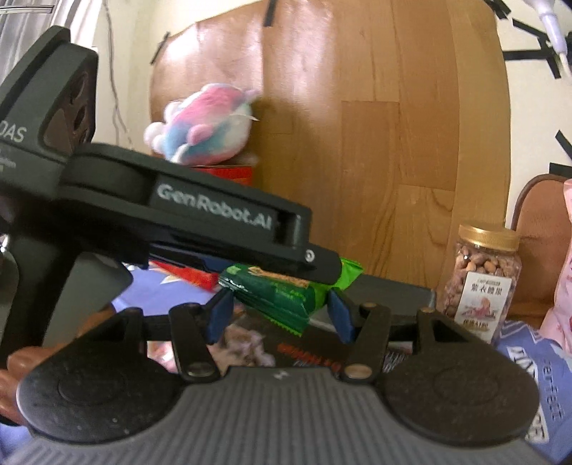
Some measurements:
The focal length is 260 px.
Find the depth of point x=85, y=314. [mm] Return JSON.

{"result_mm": 89}

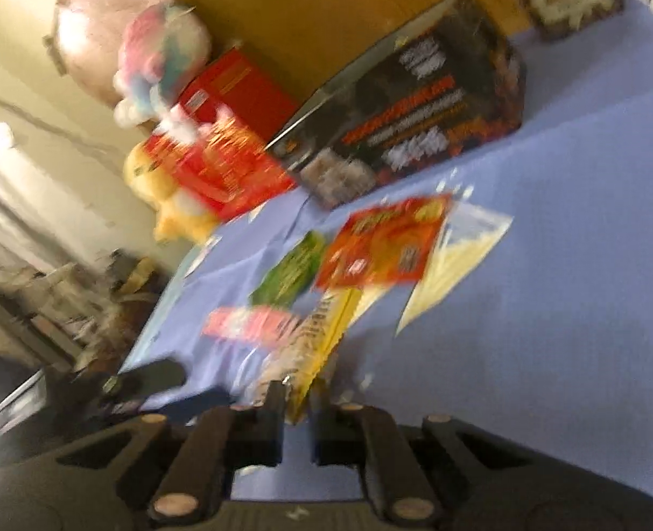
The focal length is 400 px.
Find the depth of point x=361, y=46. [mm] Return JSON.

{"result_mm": 452}

